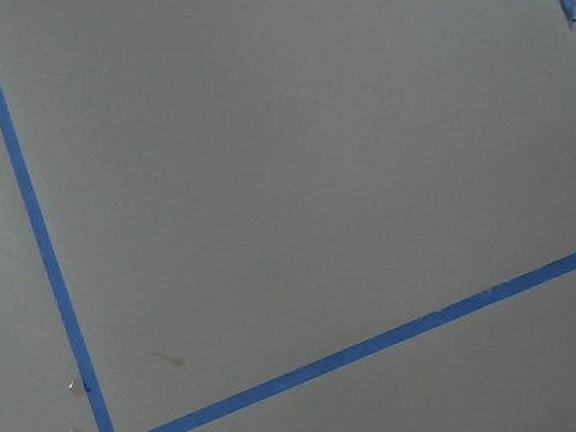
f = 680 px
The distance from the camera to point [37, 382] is 18.4 inches.
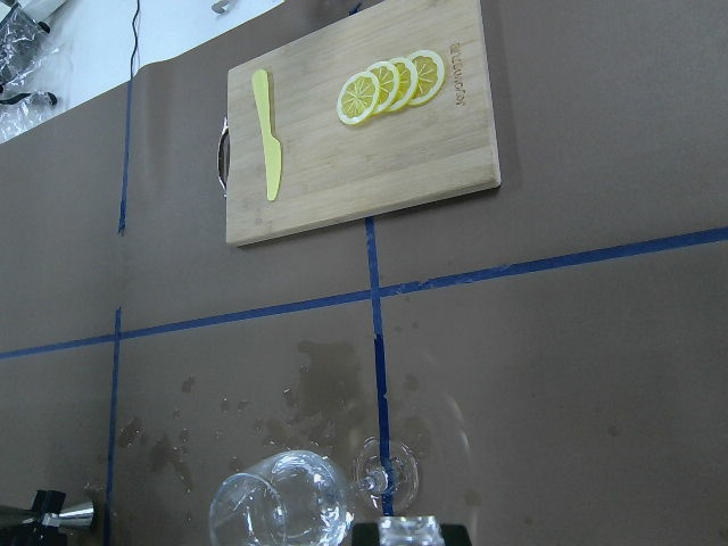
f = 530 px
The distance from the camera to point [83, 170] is 32.8 inches.
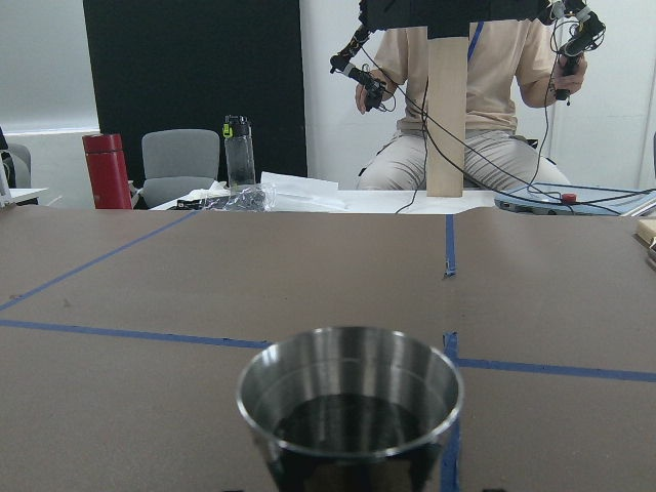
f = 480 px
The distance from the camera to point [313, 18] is 95.6 inches.
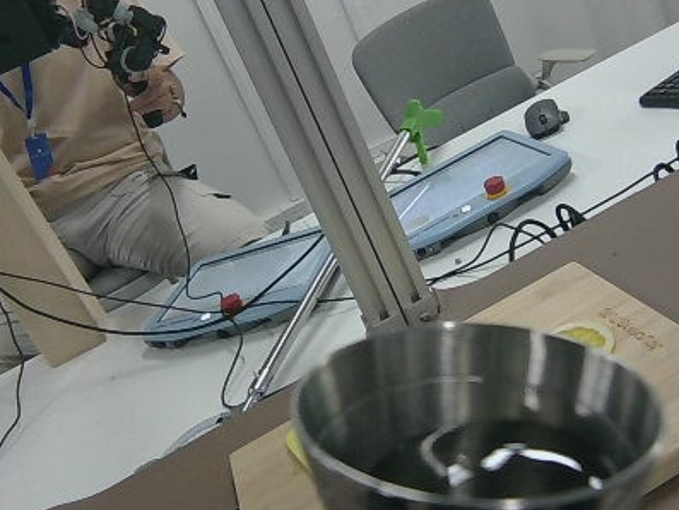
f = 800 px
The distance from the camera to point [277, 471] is 23.5 inches.
